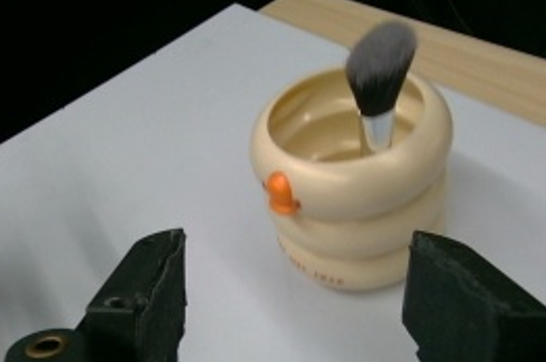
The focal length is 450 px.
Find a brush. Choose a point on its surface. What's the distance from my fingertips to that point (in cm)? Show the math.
Where the fingertips would meet: pixel (287, 255), depth ≈ 11.2 cm
Brush: pixel (382, 53), depth ≈ 16.1 cm
Forward = object depth - fingertip depth = 16.1 - 11.2 = 4.9 cm
Right of the fingertips ≈ 3.8 cm
Down from the fingertips ≈ -6.9 cm
Total distance = √(forward² + right² + down²) = √(4.9² + 3.8² + (-6.9)²) = 9.3 cm
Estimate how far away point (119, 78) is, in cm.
52.5
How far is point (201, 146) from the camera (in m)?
0.404
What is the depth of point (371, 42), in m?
0.164
